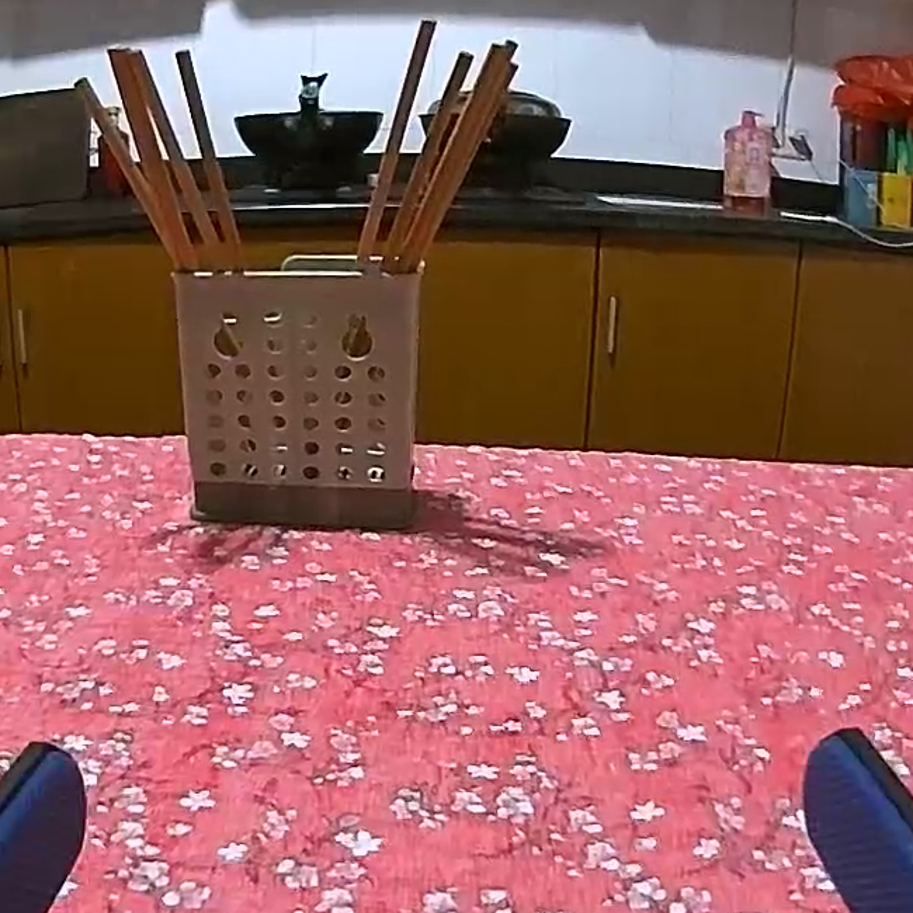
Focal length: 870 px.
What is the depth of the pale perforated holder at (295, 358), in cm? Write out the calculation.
True size: about 13.0 cm
Opposite edges: (183, 387), (415, 393)
Size in pixels = sqrt((415 - 183)^2 + (393 - 387)^2) = 232 px
Distance from the camera = focal length * true size / size in pixels = 870 * 13.0 / 232 = 48.8 cm
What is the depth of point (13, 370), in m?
1.59
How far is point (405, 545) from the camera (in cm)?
47.2
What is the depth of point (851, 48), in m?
1.95
